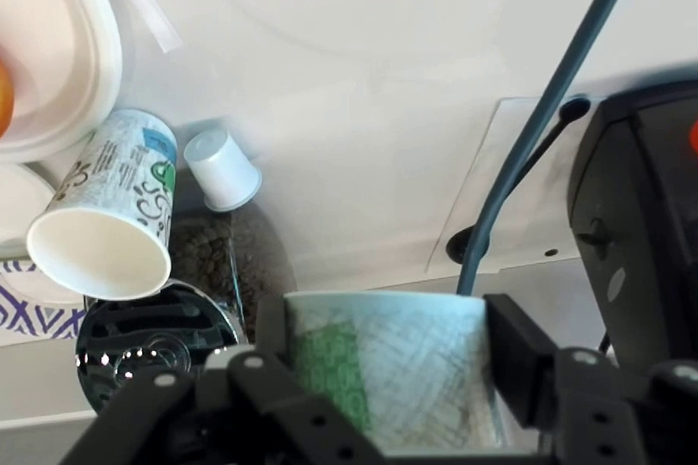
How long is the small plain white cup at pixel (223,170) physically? 6.2 cm.
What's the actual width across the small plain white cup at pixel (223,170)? 4.2 cm.
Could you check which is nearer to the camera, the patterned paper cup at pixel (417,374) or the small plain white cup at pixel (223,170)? The patterned paper cup.
